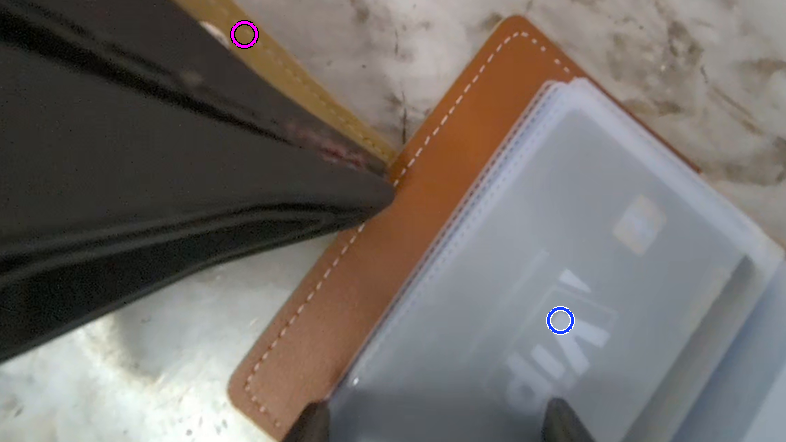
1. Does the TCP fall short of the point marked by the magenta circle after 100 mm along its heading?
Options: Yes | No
No
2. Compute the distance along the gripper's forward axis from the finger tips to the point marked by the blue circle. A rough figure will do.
12 mm
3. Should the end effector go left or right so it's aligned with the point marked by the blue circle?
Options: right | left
right
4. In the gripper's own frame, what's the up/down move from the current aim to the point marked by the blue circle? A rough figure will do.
15 mm up
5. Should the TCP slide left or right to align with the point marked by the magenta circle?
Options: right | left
left
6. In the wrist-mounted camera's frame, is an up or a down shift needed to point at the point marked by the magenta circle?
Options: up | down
up
